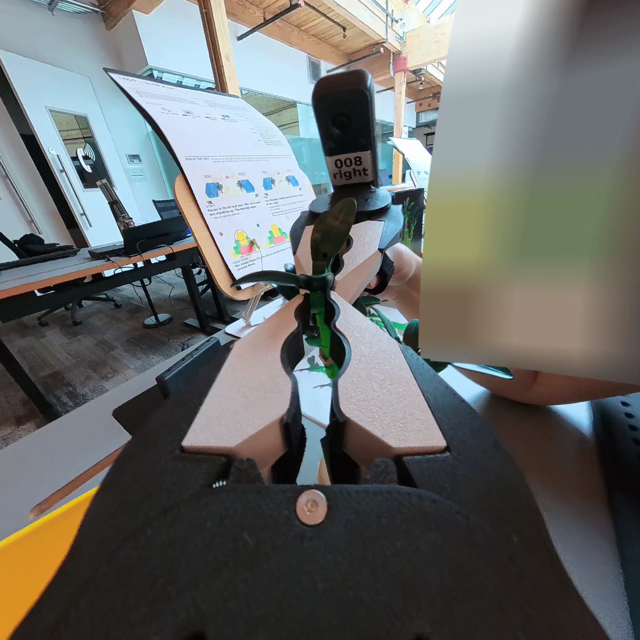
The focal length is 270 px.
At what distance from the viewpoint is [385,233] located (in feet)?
0.640

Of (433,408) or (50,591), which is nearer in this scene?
(50,591)

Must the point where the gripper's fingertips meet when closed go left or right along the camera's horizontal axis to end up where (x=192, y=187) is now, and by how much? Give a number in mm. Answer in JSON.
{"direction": "left", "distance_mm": 210}

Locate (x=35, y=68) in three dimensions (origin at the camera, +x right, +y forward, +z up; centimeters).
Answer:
(-301.9, 285.0, 267.3)

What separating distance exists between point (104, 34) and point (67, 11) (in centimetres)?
34.7

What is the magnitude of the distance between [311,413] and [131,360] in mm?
2042

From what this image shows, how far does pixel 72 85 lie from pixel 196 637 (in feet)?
16.620

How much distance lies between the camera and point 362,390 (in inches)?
3.10

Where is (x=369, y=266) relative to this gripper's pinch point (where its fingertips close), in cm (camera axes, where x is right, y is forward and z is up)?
(3.3, 2.5, 2.1)

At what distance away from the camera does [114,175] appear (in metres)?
3.649

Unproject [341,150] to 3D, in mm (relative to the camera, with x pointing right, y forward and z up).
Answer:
(18, 222, 140)

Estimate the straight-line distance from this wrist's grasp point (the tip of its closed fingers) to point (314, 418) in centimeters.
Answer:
28.3

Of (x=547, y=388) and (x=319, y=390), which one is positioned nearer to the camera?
(x=547, y=388)

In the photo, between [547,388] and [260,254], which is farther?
[260,254]

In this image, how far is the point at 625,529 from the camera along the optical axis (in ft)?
0.759

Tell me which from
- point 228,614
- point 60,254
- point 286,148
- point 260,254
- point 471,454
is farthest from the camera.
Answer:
point 60,254

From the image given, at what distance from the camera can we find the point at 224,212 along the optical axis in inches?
19.01

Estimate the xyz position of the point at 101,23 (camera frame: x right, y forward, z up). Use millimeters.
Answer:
(-2661, 3265, 3609)

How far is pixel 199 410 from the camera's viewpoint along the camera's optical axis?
73mm

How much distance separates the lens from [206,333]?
2.176 metres

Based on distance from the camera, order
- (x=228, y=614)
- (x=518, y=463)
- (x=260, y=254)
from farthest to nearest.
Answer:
(x=260, y=254) → (x=518, y=463) → (x=228, y=614)

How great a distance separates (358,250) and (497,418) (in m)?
0.327

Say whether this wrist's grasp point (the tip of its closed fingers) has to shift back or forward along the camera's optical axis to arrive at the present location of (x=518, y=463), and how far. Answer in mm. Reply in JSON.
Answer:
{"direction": "forward", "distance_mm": 151}

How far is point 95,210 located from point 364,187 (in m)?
4.548

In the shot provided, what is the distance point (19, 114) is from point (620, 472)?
5024 millimetres

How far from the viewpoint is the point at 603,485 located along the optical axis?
27.4 cm

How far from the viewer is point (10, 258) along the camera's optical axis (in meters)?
3.046
